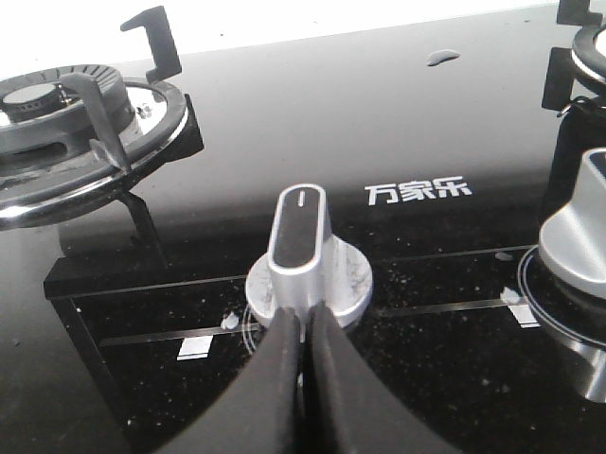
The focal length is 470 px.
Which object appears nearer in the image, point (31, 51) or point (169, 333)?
point (169, 333)

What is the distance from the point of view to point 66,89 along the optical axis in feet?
1.018

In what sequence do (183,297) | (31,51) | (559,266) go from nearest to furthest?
(559,266) → (183,297) → (31,51)

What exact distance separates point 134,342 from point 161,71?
0.250 m

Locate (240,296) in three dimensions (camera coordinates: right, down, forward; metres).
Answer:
(-0.023, 0.033, 0.172)

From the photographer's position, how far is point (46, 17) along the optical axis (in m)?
0.531

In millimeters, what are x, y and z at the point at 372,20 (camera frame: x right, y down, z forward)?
(79, -216, 539)

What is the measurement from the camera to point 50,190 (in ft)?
0.803

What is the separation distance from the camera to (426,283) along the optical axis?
166 mm

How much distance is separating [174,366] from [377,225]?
0.096 meters

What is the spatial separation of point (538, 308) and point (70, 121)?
0.839ft

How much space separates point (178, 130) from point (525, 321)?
23.4cm

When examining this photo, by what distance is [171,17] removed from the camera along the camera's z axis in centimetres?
53.6

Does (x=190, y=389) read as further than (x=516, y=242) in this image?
No

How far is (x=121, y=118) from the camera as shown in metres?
0.301

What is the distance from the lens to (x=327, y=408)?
0.069 metres

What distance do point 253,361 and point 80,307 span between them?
0.126 meters

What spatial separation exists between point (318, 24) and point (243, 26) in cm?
8.6

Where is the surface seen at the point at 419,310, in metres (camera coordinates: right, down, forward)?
(0.039, 0.034, 0.157)

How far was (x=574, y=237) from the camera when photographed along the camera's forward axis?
0.150 meters

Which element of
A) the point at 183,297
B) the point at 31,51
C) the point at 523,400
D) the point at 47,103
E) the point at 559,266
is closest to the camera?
the point at 523,400

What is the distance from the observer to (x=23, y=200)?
0.242m

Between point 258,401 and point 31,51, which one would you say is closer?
point 258,401
